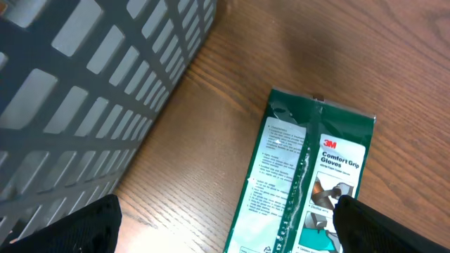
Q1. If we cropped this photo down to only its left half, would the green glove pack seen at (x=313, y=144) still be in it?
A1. no

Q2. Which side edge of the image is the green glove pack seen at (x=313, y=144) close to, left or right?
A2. right

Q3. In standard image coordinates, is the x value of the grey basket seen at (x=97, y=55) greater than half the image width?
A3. no

